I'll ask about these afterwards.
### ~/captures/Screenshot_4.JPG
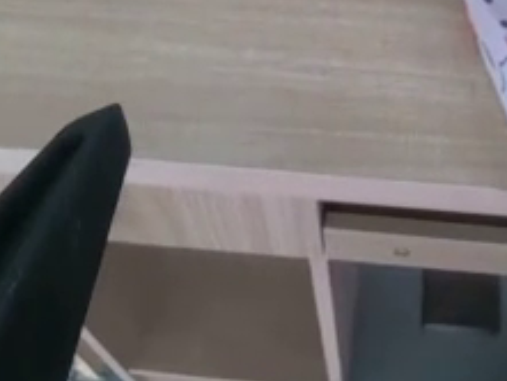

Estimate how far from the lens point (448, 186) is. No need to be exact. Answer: 40 cm
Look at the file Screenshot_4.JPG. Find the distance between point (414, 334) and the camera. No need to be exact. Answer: 107 cm
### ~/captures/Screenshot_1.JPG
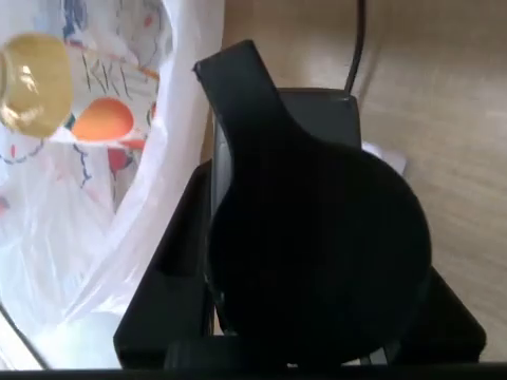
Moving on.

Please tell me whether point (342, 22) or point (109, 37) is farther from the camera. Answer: point (109, 37)
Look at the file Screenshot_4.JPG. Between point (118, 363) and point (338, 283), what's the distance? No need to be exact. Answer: 36 cm
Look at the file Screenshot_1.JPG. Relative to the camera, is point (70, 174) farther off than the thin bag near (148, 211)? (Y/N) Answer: Y
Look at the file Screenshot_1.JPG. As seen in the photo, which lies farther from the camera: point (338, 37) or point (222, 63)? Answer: point (338, 37)
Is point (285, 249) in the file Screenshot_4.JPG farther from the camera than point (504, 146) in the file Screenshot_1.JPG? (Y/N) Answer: Y
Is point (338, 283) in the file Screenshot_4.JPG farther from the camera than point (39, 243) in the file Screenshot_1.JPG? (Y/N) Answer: Y
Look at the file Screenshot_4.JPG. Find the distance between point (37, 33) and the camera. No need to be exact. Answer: 48 cm
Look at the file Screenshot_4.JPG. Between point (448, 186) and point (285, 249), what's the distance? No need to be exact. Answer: 16 cm
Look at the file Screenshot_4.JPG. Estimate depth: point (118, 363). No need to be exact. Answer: 92 cm
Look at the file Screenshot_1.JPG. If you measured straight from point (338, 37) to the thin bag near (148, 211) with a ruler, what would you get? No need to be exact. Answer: 19 cm
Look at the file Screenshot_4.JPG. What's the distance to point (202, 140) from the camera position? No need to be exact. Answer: 42 cm
